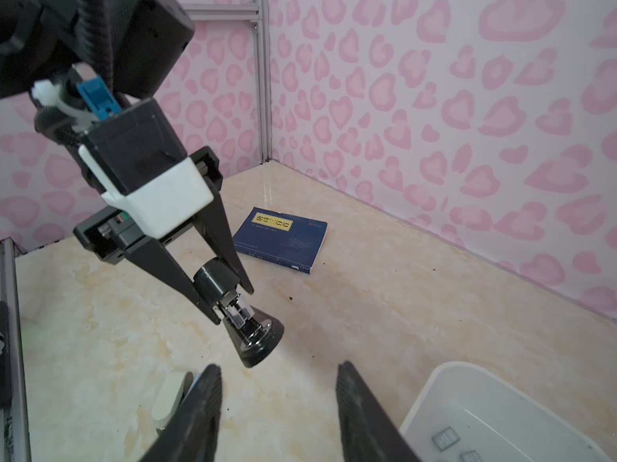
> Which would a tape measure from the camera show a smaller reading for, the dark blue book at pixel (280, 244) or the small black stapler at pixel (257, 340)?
the small black stapler
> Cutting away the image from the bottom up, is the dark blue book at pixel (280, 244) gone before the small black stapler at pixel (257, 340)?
no
